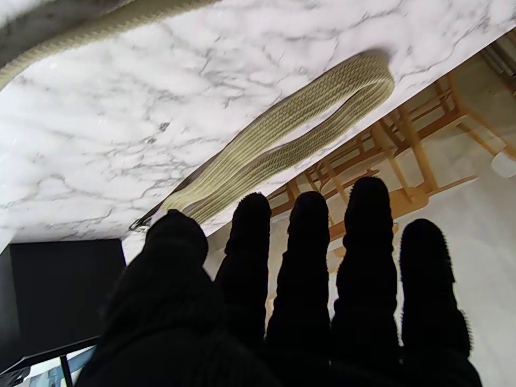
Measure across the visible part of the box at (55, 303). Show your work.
Physical size ≈ 14.0 cm
Opposite edges: (50, 242), (60, 346)
Size in the image = √((60 - 50)² + (346 - 242)²) = 104 px
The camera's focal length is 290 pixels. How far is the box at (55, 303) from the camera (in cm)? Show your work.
Distance from the camera = focal length · physical size / size in the image = 290 · 14.0 / 104 = 39.0 cm
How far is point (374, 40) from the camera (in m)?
0.285
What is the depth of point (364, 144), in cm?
65.4
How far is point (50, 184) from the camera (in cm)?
30.0
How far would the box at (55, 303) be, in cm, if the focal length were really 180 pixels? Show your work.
Distance from the camera = focal length · physical size / size in the image = 180 · 14.0 / 104 = 24.2 cm
